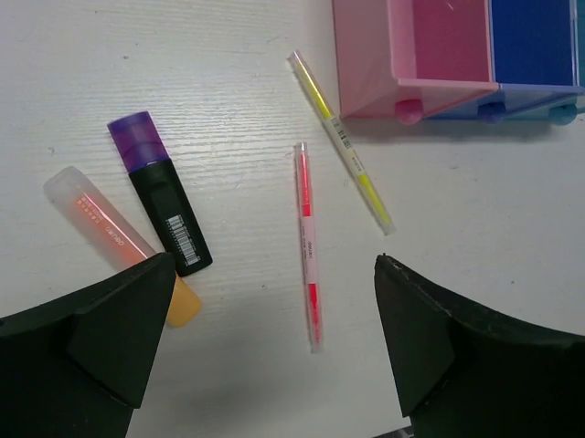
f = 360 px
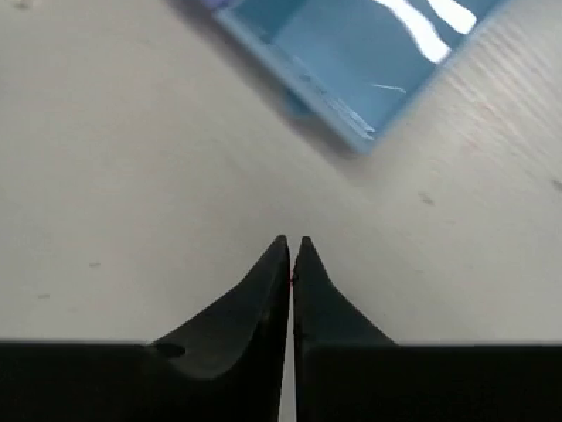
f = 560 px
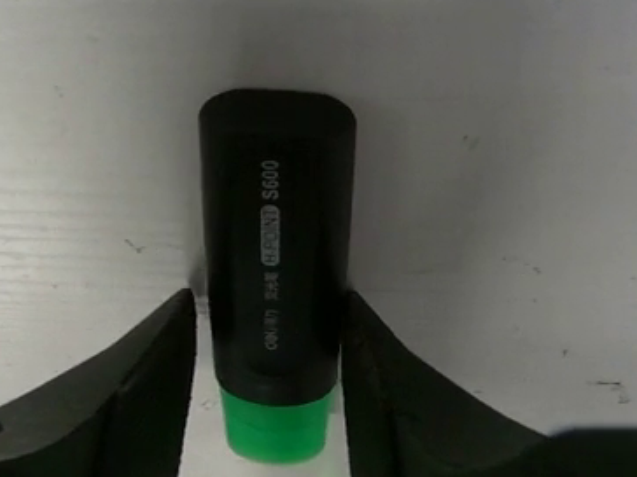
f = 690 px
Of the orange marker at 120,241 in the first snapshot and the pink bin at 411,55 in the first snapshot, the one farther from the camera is the pink bin.
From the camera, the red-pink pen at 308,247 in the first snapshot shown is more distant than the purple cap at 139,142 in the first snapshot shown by 2 inches.
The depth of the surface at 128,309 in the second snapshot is 12 inches.
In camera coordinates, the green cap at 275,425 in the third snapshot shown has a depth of 6 inches.
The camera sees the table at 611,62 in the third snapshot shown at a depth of 4 inches.
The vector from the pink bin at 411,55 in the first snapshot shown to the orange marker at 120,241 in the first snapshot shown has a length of 10 inches.
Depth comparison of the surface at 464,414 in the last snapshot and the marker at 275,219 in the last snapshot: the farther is the marker at 275,219 in the last snapshot.
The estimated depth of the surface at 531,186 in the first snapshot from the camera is 13 inches.
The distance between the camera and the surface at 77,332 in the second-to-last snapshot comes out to 12 inches.
